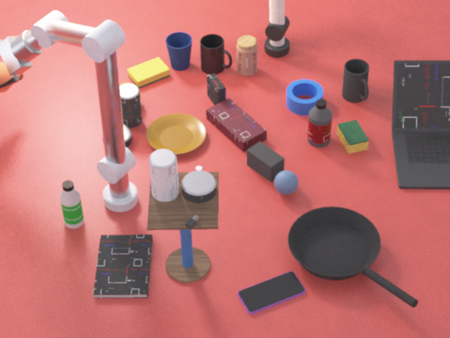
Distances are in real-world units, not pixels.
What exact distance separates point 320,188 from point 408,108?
1.218ft

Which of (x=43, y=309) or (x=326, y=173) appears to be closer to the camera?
(x=43, y=309)

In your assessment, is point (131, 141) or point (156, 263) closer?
point (156, 263)

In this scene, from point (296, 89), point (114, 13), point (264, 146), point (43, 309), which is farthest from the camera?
point (114, 13)

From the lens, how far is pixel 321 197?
2882 mm

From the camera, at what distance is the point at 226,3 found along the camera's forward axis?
3.524 meters

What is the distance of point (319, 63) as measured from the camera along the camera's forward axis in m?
3.290

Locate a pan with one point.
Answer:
(339, 246)

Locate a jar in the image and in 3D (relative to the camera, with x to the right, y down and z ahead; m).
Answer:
(247, 55), at (0.067, -0.343, 3.188)

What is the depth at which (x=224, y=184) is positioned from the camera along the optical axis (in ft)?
9.590

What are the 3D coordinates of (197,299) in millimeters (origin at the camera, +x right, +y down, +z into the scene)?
(-68, 328, 2640)

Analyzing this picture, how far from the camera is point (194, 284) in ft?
8.778

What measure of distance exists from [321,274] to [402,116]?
63.8cm

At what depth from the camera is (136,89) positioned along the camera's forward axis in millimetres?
3031

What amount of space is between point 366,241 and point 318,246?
0.127 metres

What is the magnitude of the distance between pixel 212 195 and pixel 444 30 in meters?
1.250

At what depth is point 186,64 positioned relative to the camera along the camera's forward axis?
3264 millimetres

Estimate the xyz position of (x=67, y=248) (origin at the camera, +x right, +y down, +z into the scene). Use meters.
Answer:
(-0.416, 0.210, 2.767)

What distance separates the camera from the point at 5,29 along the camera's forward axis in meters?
3.443
